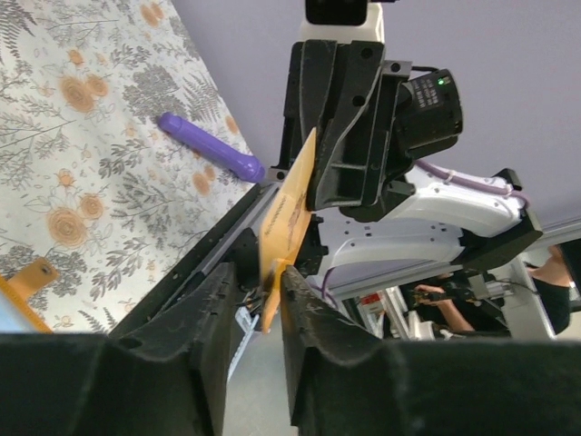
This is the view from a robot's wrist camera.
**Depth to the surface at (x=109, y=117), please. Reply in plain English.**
It's about 47.3 cm away.

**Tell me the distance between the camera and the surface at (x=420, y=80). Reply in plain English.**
Its depth is about 32.3 cm.

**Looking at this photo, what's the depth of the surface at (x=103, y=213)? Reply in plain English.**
That's 41.4 cm.

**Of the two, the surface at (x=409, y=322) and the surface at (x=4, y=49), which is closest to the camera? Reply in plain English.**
The closer one is the surface at (x=4, y=49).

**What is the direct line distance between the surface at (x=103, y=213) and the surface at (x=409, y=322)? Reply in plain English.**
My estimate is 128.8 cm.

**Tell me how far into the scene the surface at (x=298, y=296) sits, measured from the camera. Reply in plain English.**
Depth: 10.5 cm.

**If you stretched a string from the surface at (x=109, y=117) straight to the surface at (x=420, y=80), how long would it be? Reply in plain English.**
Estimated: 36.4 cm.

